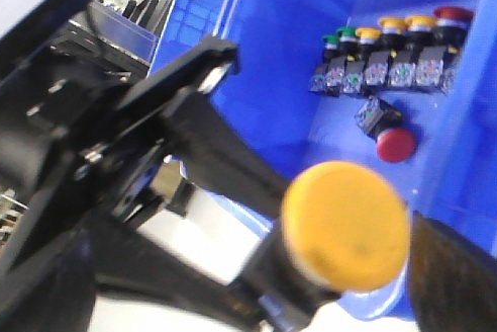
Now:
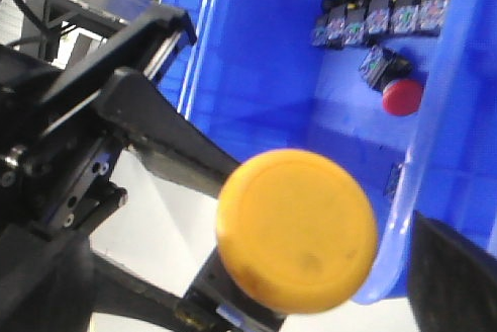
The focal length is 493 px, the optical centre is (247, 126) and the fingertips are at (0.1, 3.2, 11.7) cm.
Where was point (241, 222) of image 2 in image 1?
[309, 214]
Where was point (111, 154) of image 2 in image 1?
[158, 161]
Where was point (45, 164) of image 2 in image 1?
[121, 160]
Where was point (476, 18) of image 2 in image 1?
[482, 75]
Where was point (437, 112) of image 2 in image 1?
[445, 152]
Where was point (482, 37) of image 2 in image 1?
[486, 92]
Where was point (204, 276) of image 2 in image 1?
[254, 268]
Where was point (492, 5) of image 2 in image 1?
out of view
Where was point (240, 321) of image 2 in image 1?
[280, 309]
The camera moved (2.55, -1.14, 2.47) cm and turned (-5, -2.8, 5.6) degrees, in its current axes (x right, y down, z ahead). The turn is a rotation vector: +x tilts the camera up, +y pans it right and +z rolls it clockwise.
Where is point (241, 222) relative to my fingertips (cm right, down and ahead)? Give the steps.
Same point in image 1: (309, 214)
Lens distortion: small
With the camera's turn undone = (309, 214) rotated by (5, 2.8, -5.6) degrees = (339, 163)
Disparity in x = 339 − 241 = 98 px
Pixels from centre = 339 − 247 = 92 px
Depth = (focal length × move right − pixels from centre × move ahead) ÷ disparity = (493 × 2.55 − 92 × 2.47) ÷ 98 = (1257.15 − 227.24) ÷ 98 = 1029.91 ÷ 98 = 10.5 cm
Right of the camera = (x − centre x) × depth ÷ focal length = (241 − 247) × 10.5 ÷ 493 = -0.1 cm
Down from the camera = (y − centre y) × depth ÷ focal length = (222 − 126) × 10.5 ÷ 493 = 2.0 cm
Offset = (right, down, depth) − fingertips = (-0.1, 2.0, 10.5) − (0.1, 3.2, 11.7) = (-0.2, -1.2, -1.2) cm
If I closed now, would that point be between the fingertips? maybe
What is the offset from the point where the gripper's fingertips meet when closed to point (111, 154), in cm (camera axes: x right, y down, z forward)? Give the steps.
Same point in image 1: (158, 161)
Lens distortion: small
With the camera's turn undone = (158, 161) rotated by (5, 2.8, -5.6) degrees = (185, 125)
Disparity in x = 185 − 111 = 74 px
Pixels from centre = 185 − 247 = -62 px
Depth = (focal length × move right − pixels from centre × move ahead) ÷ disparity = (493 × 2.55 − (-62) × 2.47) ÷ 74 = (1257.15 − (-153.14)) ÷ 74 = 1410.29 ÷ 74 = 19.1 cm
Right of the camera = (x − centre x) × depth ÷ focal length = (111 − 247) × 19.1 ÷ 493 = -5.3 cm
Down from the camera = (y − centre y) × depth ÷ focal length = (154 − 126) × 19.1 ÷ 493 = 1.1 cm
Offset = (right, down, depth) − fingertips = (-5.3, 1.1, 19.1) − (0.1, 3.2, 11.7) = (-5.4, -2.1, 7.4) cm
If I closed now, would that point be between the fingertips? no
